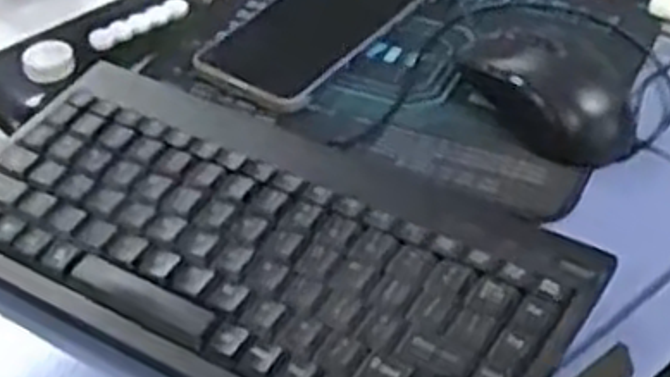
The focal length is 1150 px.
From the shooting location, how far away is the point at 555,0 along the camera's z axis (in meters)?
0.710

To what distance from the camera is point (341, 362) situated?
46.5cm

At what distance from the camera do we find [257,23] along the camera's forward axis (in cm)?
69.1

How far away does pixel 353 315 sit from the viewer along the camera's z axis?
486mm

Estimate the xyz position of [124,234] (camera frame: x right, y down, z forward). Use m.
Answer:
(-0.097, 0.021, 0.525)

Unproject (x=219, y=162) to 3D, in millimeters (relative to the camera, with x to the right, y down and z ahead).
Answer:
(-56, -13, 553)

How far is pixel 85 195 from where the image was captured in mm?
545

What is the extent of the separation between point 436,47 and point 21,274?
0.278 meters

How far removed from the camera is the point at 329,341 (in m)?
0.474

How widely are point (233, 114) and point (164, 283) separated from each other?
0.132 m

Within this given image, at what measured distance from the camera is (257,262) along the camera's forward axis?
1.667 feet

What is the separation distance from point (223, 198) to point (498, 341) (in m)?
0.148

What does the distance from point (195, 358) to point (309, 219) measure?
0.089 meters

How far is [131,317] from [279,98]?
0.621 ft

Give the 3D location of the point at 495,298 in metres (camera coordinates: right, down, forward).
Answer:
(0.067, 0.046, 0.487)

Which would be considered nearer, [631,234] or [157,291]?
[157,291]

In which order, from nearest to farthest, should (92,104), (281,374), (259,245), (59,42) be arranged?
(281,374)
(259,245)
(92,104)
(59,42)

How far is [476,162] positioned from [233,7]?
19.8cm

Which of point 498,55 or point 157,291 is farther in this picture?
point 498,55

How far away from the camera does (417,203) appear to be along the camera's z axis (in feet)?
1.753

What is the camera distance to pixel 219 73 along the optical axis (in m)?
0.657

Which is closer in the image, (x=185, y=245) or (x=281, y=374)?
(x=281, y=374)

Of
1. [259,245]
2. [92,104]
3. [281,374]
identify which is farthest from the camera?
[92,104]
